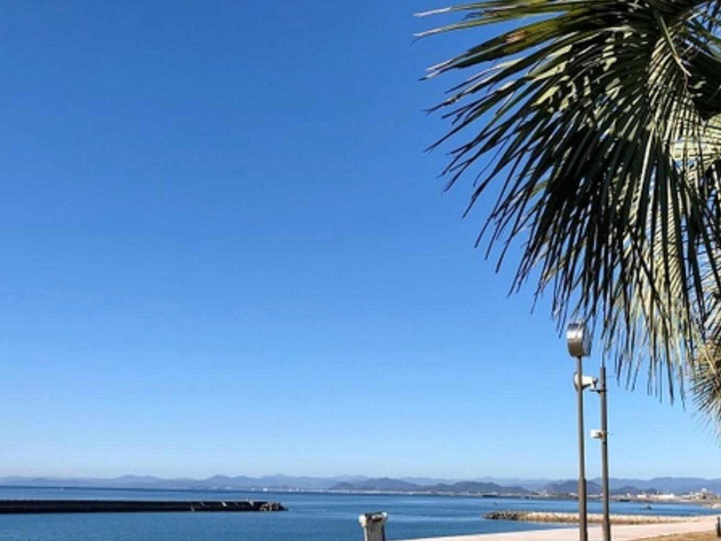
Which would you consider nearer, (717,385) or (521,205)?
(521,205)

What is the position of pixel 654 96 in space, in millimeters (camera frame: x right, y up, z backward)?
(748, 441, -2306)

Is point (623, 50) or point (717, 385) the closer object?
point (623, 50)

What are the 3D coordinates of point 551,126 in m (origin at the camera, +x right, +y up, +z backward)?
(0.52, 0.39, -2.48)

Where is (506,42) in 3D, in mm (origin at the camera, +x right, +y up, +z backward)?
(404, 631, -2531)

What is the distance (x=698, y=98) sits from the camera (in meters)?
2.68

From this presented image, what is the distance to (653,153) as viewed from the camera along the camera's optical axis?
2245 millimetres

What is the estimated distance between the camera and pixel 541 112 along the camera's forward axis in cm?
249

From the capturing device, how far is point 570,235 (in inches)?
99.2

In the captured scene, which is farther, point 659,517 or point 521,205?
point 659,517

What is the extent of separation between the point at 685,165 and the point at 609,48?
398 millimetres

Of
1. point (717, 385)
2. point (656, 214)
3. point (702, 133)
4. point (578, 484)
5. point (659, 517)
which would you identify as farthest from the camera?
point (659, 517)

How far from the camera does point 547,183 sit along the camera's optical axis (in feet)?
8.27

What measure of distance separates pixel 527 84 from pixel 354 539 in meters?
48.6

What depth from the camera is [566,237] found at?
253 cm

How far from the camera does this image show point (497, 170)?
2.52 m

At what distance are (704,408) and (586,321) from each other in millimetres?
6993

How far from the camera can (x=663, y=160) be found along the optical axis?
2.24 metres

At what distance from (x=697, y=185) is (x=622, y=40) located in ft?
1.48

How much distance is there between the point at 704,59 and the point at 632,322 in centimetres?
82

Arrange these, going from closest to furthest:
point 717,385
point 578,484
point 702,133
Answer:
point 702,133
point 717,385
point 578,484

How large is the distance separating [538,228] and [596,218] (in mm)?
186

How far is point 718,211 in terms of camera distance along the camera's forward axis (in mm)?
2506
